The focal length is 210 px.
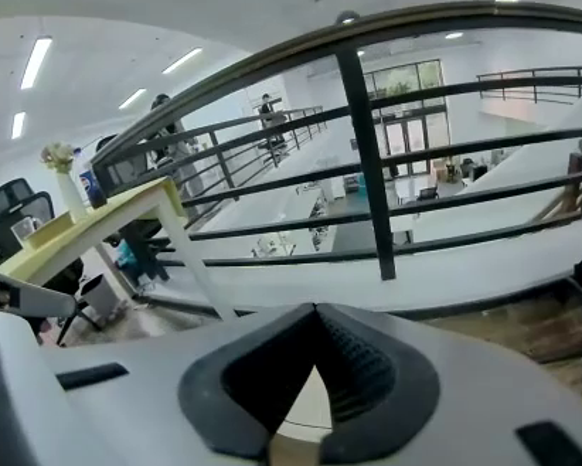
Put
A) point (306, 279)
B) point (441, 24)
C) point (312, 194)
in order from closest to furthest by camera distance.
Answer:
point (441, 24), point (306, 279), point (312, 194)

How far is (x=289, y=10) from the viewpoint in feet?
9.20

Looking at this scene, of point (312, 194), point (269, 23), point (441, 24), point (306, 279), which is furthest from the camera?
point (312, 194)

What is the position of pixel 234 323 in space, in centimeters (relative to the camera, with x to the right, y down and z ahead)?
(-2.3, 3.7, 8.4)

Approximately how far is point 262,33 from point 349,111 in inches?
156.89

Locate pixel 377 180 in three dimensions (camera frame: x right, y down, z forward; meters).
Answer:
(0.267, -0.159, 0.610)

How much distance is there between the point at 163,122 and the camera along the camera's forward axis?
717 millimetres

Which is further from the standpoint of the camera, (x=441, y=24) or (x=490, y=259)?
(x=490, y=259)

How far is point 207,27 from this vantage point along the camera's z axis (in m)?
1.87

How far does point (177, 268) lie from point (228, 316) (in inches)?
28.37

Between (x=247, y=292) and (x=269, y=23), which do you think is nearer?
(x=247, y=292)

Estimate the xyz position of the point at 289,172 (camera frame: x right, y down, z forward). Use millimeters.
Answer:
(-33, -1033, 3527)

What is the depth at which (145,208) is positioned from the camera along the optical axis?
659mm

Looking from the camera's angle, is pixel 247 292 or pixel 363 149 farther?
pixel 247 292

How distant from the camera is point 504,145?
16.63 inches

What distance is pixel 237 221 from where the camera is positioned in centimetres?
217.6

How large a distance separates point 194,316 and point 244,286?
377 millimetres

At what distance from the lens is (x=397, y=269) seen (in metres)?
0.86

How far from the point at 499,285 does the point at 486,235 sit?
0.20 metres

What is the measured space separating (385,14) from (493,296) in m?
0.97

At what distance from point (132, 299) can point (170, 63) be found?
5.00 meters

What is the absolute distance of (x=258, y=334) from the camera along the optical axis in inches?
2.96

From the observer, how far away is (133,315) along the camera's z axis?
1366mm
